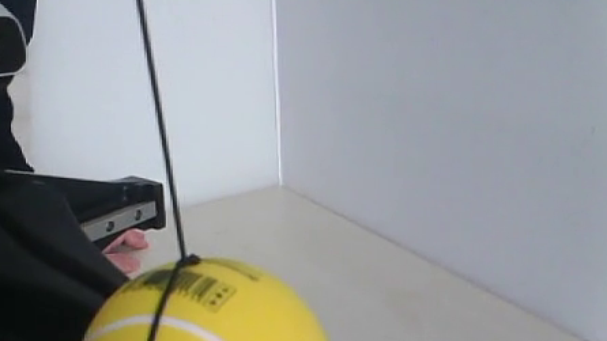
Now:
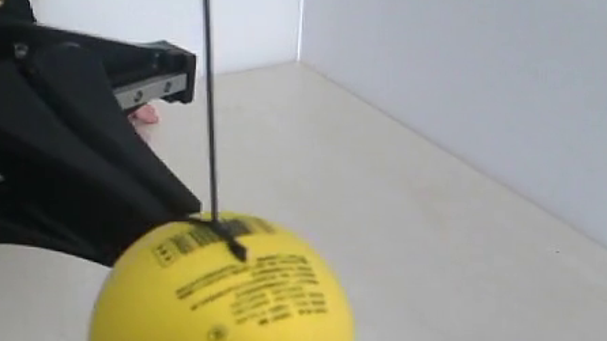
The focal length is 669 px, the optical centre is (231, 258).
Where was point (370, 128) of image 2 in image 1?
[348, 241]
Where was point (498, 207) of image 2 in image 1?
[471, 306]
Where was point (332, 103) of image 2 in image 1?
[312, 221]
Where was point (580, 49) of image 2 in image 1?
[522, 155]
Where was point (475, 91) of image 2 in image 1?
[438, 200]
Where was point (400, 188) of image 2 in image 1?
[376, 293]
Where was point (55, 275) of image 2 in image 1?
out of view
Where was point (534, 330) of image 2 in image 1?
out of view
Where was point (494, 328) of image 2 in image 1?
out of view
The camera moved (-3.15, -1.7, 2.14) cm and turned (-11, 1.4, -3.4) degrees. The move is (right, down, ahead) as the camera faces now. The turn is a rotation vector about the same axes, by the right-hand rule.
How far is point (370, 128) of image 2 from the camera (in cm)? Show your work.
Same point in image 1: (348, 241)
Lens distortion: small
Without the rotation = (348, 241) rotated by (11, -1.4, 3.4) degrees = (338, 117)
Parallax in x = 338 − 370 = -32 px
Pixels from centre = 338 − 231 = 107 px
Depth = (focal length × move right − pixels from centre × move ahead) / parallax = (669 × (-3.15) − 107 × 2.14) / (-32) = (-2107.35 − 228.98) / (-32) = -2336.33 / (-32) = 73.0 cm
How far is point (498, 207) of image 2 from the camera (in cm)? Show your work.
Same point in image 1: (471, 306)
Lens distortion: small
Without the rotation = (471, 306) rotated by (11, -1.4, 3.4) degrees = (454, 191)
Parallax in x = 454 − 498 = -44 px
Pixels from centre = 454 − 231 = 223 px
Depth = (focal length × move right − pixels from centre × move ahead) / parallax = (669 × (-3.15) − 223 × 2.14) / (-44) = (-2107.35 − 477.22) / (-44) = -2584.57 / (-44) = 58.7 cm
